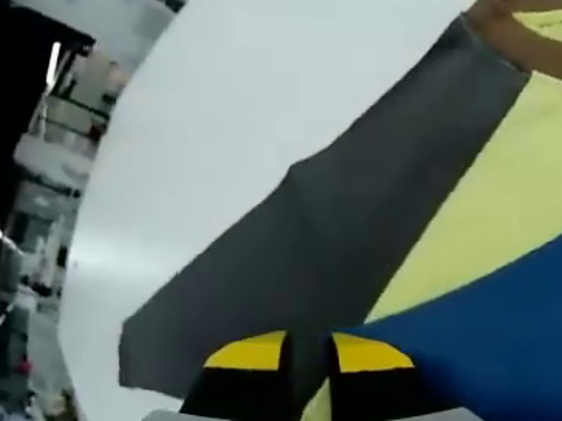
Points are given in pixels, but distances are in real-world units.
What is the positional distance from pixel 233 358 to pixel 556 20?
0.588 feet

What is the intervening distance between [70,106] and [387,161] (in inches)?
219.32

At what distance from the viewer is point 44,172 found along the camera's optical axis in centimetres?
431.4

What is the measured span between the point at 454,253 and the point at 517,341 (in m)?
0.04

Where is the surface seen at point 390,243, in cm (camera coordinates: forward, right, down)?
(13.1, 4.5, 1.4)

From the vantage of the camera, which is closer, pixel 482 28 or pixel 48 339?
pixel 482 28

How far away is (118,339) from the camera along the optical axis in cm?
38.5

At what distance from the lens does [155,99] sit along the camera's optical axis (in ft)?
2.07

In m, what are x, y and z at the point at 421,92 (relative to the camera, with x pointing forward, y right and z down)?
(0.137, 0.066, -0.056)

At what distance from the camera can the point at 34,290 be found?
4.23 m

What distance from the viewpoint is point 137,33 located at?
2398 millimetres

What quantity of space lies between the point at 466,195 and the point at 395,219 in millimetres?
33

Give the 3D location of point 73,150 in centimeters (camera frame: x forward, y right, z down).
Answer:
(452.1, -339.4, -90.7)

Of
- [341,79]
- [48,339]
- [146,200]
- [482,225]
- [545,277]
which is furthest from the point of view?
[48,339]

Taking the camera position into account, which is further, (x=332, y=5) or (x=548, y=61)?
(x=332, y=5)

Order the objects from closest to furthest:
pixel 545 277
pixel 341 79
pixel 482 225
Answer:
pixel 545 277 → pixel 482 225 → pixel 341 79

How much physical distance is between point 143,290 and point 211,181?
0.17 metres

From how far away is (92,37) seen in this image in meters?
2.50

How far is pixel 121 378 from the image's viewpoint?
0.34 meters

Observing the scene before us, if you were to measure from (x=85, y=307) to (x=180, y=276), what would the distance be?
0.55m

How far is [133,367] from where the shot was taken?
0.32m

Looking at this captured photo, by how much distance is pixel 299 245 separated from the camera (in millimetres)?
173

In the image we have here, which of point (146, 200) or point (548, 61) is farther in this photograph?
point (146, 200)
